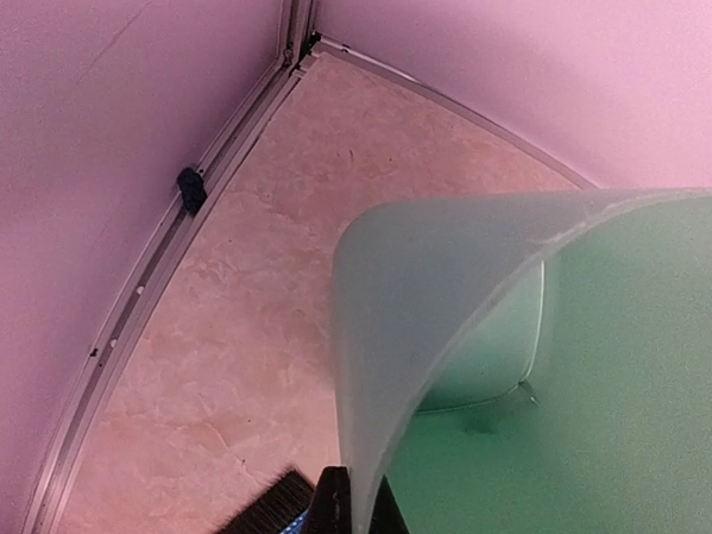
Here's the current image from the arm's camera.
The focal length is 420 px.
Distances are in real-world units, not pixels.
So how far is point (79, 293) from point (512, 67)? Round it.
47 cm
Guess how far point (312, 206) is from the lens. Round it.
38 cm
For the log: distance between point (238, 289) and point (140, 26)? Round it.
22 cm
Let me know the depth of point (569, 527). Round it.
16 cm
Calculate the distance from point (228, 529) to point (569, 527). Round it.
25 cm
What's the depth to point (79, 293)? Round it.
29 cm
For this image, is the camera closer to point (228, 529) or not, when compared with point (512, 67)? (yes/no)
yes
